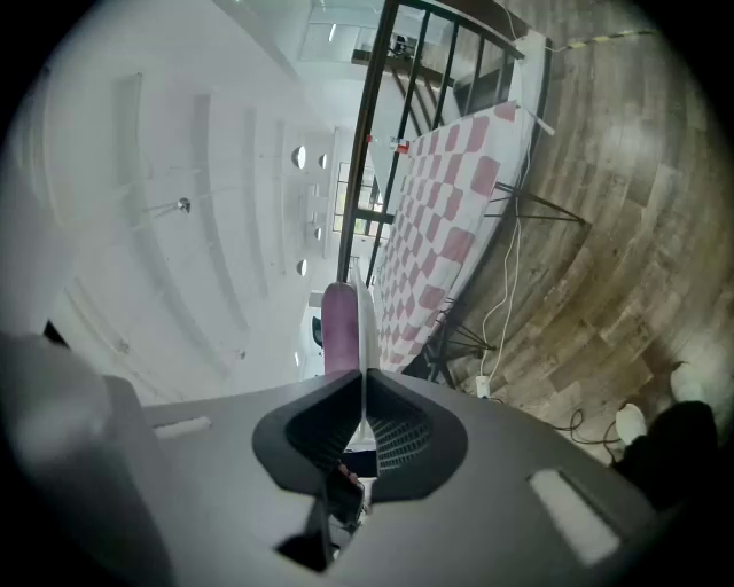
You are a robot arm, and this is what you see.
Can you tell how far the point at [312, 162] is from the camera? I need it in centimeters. 477.9 cm
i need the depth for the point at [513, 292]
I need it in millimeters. 925 mm
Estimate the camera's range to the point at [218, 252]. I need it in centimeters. 299.6 cm
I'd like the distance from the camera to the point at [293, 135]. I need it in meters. 3.708 m
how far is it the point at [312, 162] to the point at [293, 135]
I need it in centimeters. 112.9 cm
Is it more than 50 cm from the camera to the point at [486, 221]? Yes
